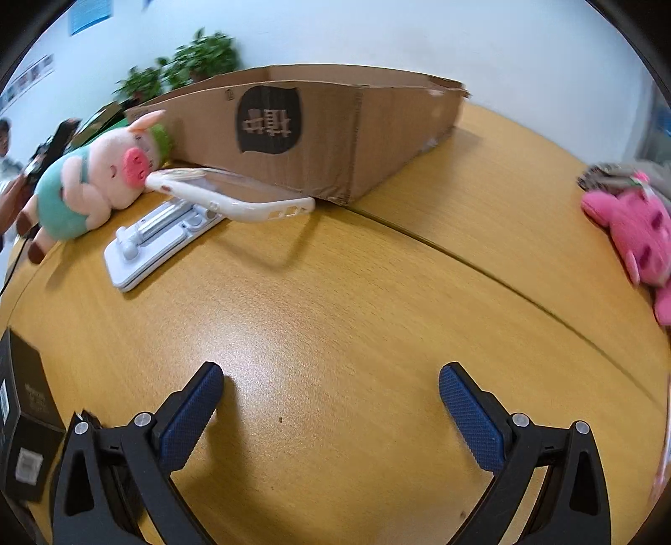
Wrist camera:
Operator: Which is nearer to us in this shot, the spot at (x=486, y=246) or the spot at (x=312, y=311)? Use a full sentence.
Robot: Depth-wise, of the spot at (x=486, y=246) and the spot at (x=312, y=311), the nearer is the spot at (x=312, y=311).
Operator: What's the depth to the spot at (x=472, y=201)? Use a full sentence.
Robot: The estimated depth of the spot at (x=472, y=201) from the camera is 0.177 m.
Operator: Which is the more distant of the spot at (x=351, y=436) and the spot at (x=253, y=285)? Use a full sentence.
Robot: From the camera's viewpoint, the farther of the spot at (x=351, y=436) and the spot at (x=253, y=285) is the spot at (x=253, y=285).
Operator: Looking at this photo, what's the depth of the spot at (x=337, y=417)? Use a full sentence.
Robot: The range from the camera to the spot at (x=337, y=417) is 0.088 m.
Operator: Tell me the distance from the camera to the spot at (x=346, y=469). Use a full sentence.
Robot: The scene depth at the spot at (x=346, y=469) is 0.076 m.
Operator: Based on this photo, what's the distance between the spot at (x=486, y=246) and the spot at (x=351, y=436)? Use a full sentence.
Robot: Going straight from the spot at (x=486, y=246) to the spot at (x=351, y=436) covers 0.139 m.
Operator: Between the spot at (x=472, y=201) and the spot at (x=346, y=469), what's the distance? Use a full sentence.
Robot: The distance from the spot at (x=472, y=201) to the spot at (x=346, y=469) is 0.200 m.
